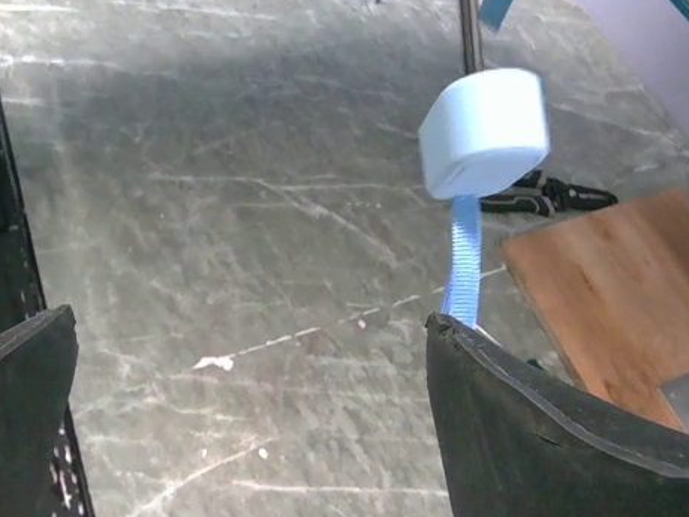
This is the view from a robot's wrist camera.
What is the current distance between the fingertips and the handle located at (483, 134) (mm)? Format: JSON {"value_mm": 82}
